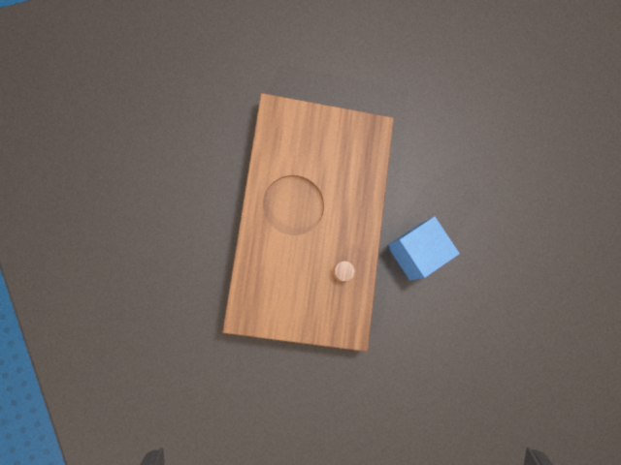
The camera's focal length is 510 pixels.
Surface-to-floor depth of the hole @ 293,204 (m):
0.004 metres
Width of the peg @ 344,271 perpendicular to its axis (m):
0.012 metres
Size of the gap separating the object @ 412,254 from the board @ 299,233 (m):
0.009 metres
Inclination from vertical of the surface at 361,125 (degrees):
90 deg
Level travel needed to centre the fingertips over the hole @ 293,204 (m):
0.096 metres
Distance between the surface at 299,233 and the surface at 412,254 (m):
0.071 metres
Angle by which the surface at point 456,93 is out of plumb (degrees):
90 deg
